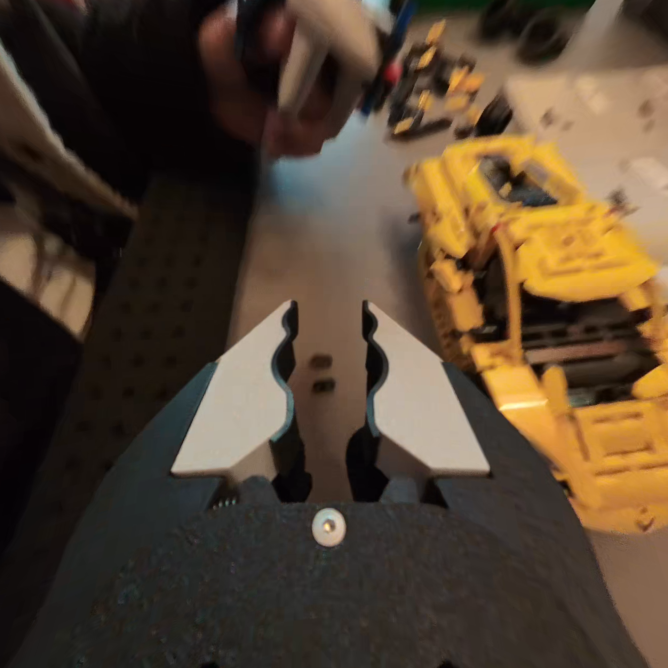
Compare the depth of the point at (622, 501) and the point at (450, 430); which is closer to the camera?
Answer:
point at (450, 430)
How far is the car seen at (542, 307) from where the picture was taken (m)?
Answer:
0.171
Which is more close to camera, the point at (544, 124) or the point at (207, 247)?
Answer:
point at (207, 247)
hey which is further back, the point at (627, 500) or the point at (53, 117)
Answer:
point at (53, 117)
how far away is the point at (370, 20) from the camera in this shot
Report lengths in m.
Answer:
0.118
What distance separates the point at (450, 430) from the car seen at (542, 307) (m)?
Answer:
0.145
